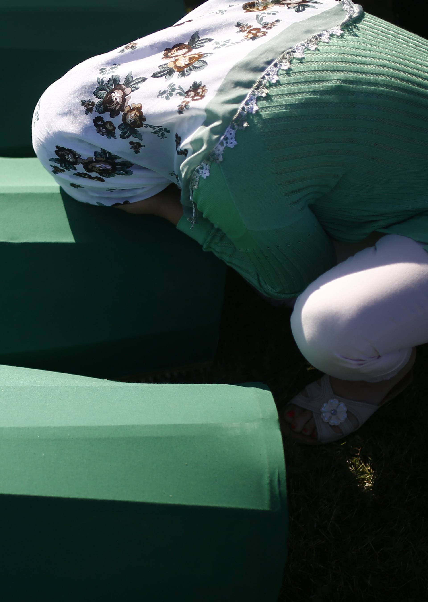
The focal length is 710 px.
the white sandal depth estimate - 112.7 centimetres
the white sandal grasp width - 10.6 centimetres
